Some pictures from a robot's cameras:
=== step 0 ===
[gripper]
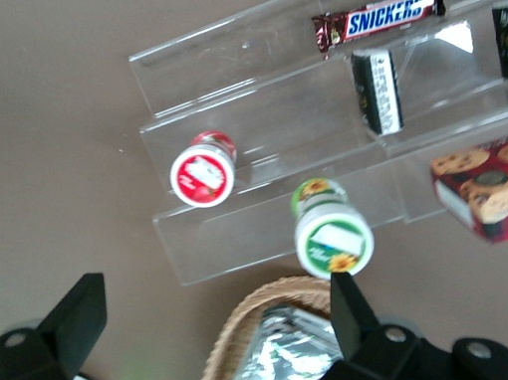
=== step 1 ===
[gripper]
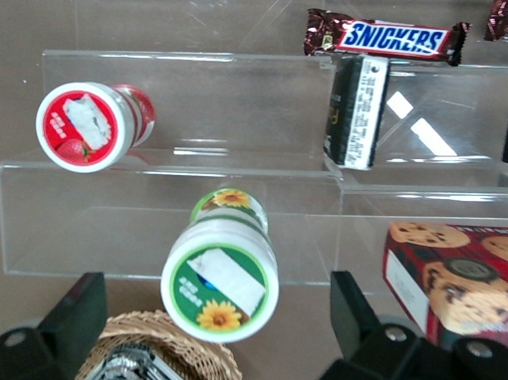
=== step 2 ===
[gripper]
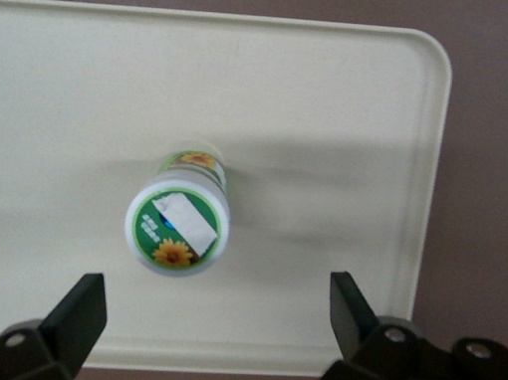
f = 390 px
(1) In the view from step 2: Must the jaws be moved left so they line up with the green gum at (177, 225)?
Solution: Yep
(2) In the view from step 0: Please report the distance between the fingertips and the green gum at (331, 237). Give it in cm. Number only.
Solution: 14.4
